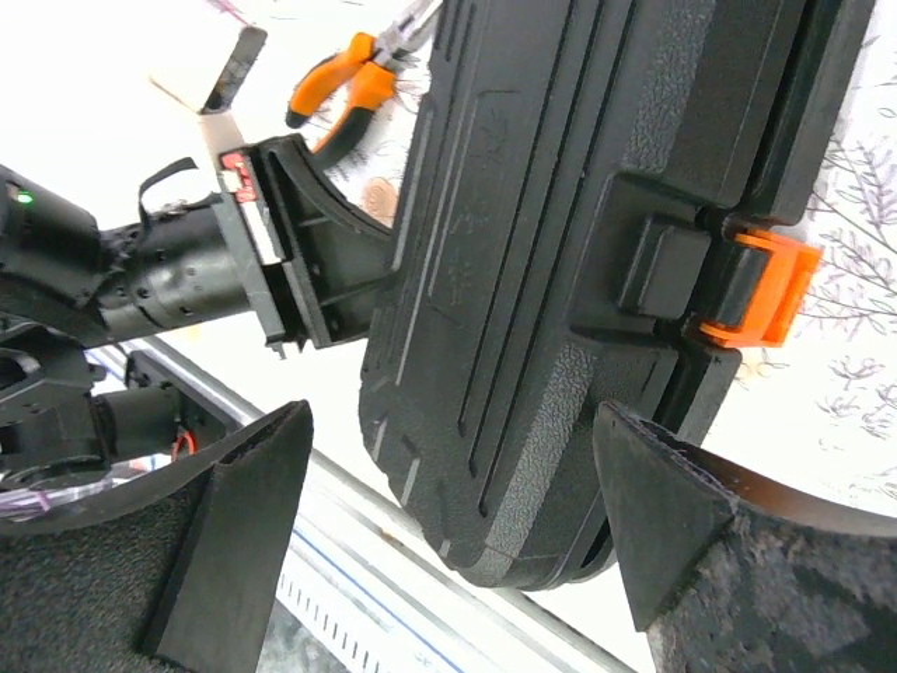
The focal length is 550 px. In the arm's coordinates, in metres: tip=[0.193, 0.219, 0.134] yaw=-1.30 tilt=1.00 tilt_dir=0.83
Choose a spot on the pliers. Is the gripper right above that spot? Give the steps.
Pliers: at (372, 59)
Spot straight below the gripper: (503, 398)
Error right in the picture ≈ -0.149 m
Error up in the picture ≈ 0.167 m
Picture right, in the arm's axes = (cos(yaw), sin(yaw)) = (cos(-1.30), sin(-1.30)) = (0.267, -0.964)
Picture up, in the arm's axes = (-sin(yaw), cos(yaw)) = (0.964, 0.267)
Move = error right × picture right + error up × picture up = -0.149 × (0.267, -0.964) + 0.167 × (0.964, 0.267) = (0.121, 0.188) m
Goal = tip + move = (0.193, 0.219) + (0.121, 0.188) = (0.314, 0.407) m
Distance to move = √(0.121² + 0.188²) = 0.224 m
Lined up (within 0.02 m)? 0.224 ≥ 0.02, so no
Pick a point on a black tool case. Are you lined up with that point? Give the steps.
Black tool case: at (599, 139)
Spot straight below the gripper: (503, 398)
Error right in the picture ≈ 0.030 m
Error up in the picture ≈ 0.072 m
Picture right, in the arm's axes = (cos(yaw), sin(yaw)) = (cos(-1.30), sin(-1.30)) = (0.267, -0.964)
Picture up, in the arm's axes = (-sin(yaw), cos(yaw)) = (0.964, 0.267)
Move = error right × picture right + error up × picture up = 0.030 × (0.267, -0.964) + 0.072 × (0.964, 0.267) = (0.077, -0.010) m
Goal = tip + move = (0.193, 0.219) + (0.077, -0.010) = (0.270, 0.209) m
Distance to move = √(0.077² + (-0.010)²) = 0.078 m
Lined up (within 0.02 m)? 0.078 ≥ 0.02, so no
